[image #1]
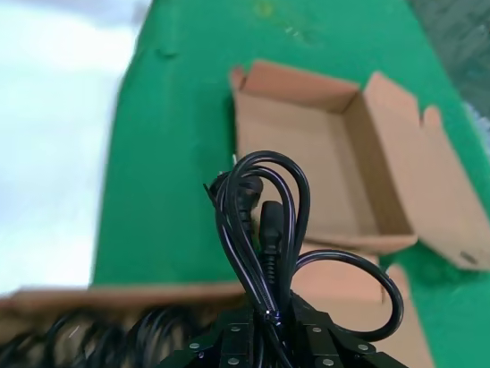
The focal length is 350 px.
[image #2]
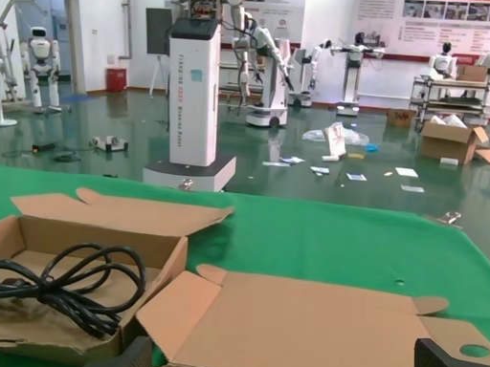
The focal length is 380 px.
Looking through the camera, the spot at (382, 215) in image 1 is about 46.0 cm away.
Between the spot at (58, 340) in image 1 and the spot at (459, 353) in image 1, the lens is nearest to the spot at (58, 340) in image 1.
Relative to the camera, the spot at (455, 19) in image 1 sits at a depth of 321.5 cm.
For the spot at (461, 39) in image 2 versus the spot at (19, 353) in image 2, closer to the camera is the spot at (19, 353) in image 2.
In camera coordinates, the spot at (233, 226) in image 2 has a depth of 64.9 cm.
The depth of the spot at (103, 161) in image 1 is 38.0 cm.
